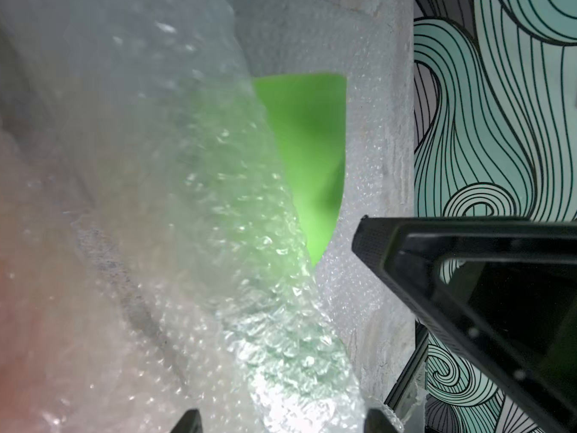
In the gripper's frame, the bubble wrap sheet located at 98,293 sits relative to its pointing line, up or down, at 0.9 centimetres up.
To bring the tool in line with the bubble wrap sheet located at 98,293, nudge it left.
